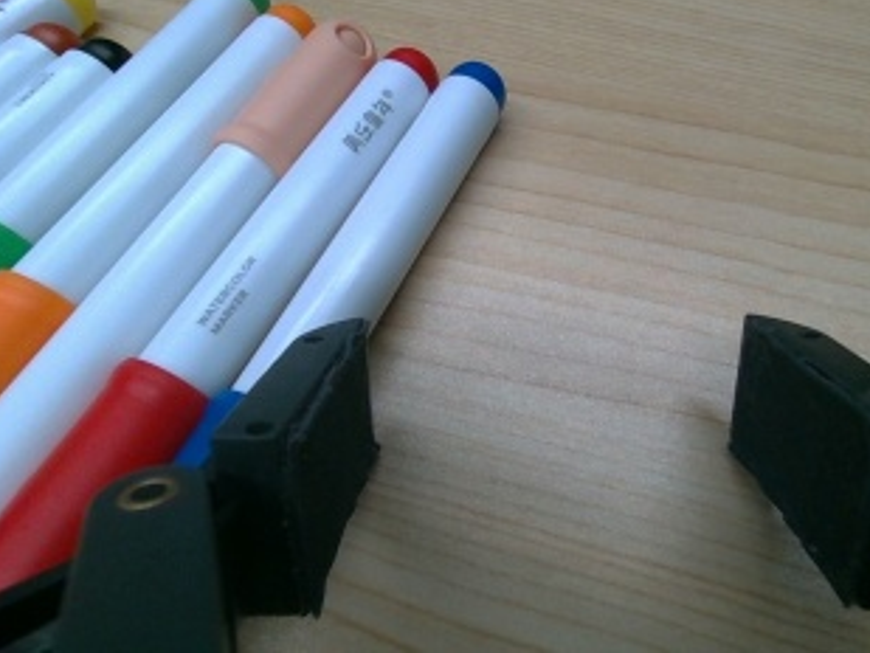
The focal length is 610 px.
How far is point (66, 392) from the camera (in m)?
0.092
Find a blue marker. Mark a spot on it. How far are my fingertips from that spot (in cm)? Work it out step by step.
Where the fingertips would meet: pixel (548, 362), depth ≈ 11.2 cm
Blue marker: pixel (384, 218), depth ≈ 11.2 cm
Ahead = object depth − fingertip depth = 11.2 − 11.2 = 0.0 cm
Right of the fingertips ≈ -3.0 cm
Down from the fingertips ≈ -2.6 cm
Straight-line distance = √(ahead² + right² + down²) = √(0.0² + (-3.0)² + (-2.6)²) = 4.0 cm
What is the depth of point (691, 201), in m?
0.133
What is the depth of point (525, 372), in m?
0.113
